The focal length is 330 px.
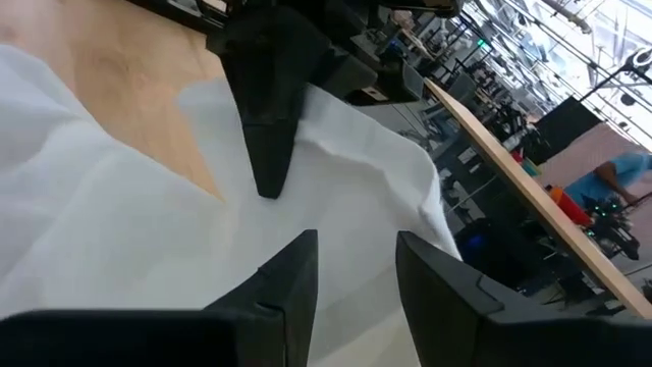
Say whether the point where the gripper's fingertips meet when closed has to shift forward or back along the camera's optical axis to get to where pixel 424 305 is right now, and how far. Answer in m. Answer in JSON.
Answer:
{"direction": "back", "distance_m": 0.028}

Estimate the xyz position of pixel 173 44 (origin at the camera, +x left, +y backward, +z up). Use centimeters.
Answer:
(20.2, -42.4, 18.2)

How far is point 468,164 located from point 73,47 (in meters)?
2.849

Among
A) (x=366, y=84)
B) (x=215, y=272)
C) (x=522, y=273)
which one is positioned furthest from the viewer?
(x=522, y=273)

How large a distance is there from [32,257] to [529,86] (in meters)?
5.042

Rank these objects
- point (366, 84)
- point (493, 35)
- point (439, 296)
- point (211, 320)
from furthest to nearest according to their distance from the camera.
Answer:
1. point (493, 35)
2. point (366, 84)
3. point (439, 296)
4. point (211, 320)

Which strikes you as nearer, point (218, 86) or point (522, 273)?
point (218, 86)

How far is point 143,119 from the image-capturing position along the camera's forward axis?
30.2 centimetres

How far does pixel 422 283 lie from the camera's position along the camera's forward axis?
82 mm

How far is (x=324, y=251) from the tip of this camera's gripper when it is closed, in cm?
3.4

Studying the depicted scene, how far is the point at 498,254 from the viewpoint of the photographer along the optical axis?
2.318 m

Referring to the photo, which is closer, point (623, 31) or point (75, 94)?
point (75, 94)

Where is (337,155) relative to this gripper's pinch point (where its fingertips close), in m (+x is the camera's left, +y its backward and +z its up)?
(0.007, -0.033, 0.031)

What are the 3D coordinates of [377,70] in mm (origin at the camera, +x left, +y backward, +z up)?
(-29, -199, 69)

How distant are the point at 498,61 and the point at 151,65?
506.5cm

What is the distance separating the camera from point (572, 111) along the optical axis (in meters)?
3.085

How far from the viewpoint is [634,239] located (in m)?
2.504

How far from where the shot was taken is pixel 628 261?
244.8cm

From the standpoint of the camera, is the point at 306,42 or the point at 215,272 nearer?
the point at 306,42

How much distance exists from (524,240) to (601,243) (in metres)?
0.767

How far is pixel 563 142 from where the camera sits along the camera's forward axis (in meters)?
3.095

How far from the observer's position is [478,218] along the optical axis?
8.570 ft

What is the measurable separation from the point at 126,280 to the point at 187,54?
331mm

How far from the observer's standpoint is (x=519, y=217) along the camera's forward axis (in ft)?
8.041

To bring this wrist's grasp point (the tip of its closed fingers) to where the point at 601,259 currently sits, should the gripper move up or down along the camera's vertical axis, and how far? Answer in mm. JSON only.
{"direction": "down", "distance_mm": 369}

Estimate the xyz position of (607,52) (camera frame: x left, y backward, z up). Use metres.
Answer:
(-3.126, -3.672, 1.487)

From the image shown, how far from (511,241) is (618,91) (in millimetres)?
2313
